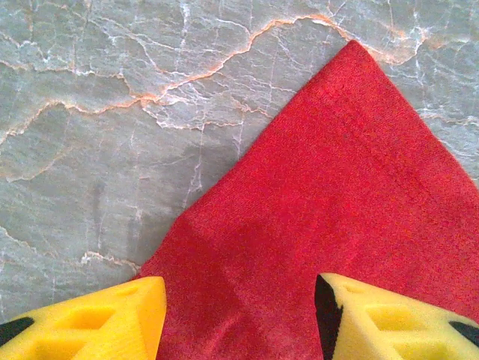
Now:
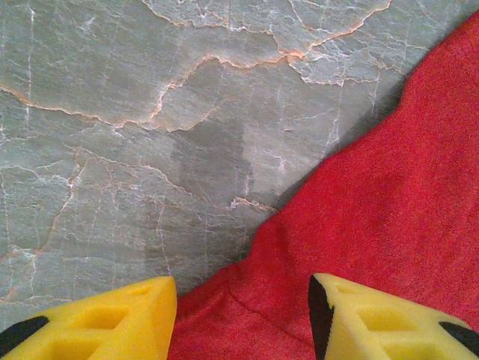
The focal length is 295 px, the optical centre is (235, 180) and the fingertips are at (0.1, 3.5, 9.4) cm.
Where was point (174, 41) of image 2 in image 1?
[13, 86]
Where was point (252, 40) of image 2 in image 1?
[101, 84]
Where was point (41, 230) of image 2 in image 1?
out of view
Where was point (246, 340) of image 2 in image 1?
out of view
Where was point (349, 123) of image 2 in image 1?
[212, 169]
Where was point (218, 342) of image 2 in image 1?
out of view
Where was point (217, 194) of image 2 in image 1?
[65, 248]
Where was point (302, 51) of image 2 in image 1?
[157, 95]
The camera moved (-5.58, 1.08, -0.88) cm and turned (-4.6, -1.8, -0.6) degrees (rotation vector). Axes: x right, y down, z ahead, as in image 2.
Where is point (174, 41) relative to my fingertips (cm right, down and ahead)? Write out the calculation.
Same point in image 1: (13, 86)
Lens distortion: small
Without the rotation = (13, 86) rotated by (4.6, 1.8, 0.6) degrees = (22, 59)
Disparity in x = 22 - 174 = -152 px
Pixels from centre = 22 - 235 = -213 px
Depth = (focal length * move right - pixels from centre * move ahead) / disparity = (295 * (-5.58) - (-213) * (-0.88)) / (-152) = (-1646.1 - 187.44) / (-152) = -1833.54 / (-152) = 12.1 cm
Right of the camera = (x - centre x) * depth / focal length = (174 - 235) * 12.1 / 295 = -2.5 cm
Down from the camera = (y - centre y) * depth / focal length = (41 - 180) * 12.1 / 295 = -5.7 cm
Offset = (right, down, depth) - fingertips = (-2.5, -5.7, 12.1) - (0.1, 3.5, 9.4) = (-2.6, -9.2, 2.7) cm
Between the fingers? no
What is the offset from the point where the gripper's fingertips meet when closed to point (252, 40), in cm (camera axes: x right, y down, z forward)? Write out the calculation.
Same point in image 1: (101, 84)
Lens distortion: small
Without the rotation = (101, 84) rotated by (4.6, 1.8, 0.6) degrees = (109, 57)
Disparity in x = 109 - 252 = -143 px
Pixels from centre = 109 - 235 = -126 px
Depth = (focal length * move right - pixels from centre * move ahead) / disparity = (295 * (-5.58) - (-126) * (-0.88)) / (-143) = (-1646.1 - 110.88) / (-143) = -1756.98 / (-143) = 12.3 cm
Right of the camera = (x - centre x) * depth / focal length = (252 - 235) * 12.3 / 295 = 0.7 cm
Down from the camera = (y - centre y) * depth / focal length = (40 - 180) * 12.3 / 295 = -5.8 cm
Offset = (right, down, depth) - fingertips = (0.7, -5.8, 12.3) - (0.1, 3.5, 9.4) = (0.6, -9.3, 2.9) cm
Between the fingers? no
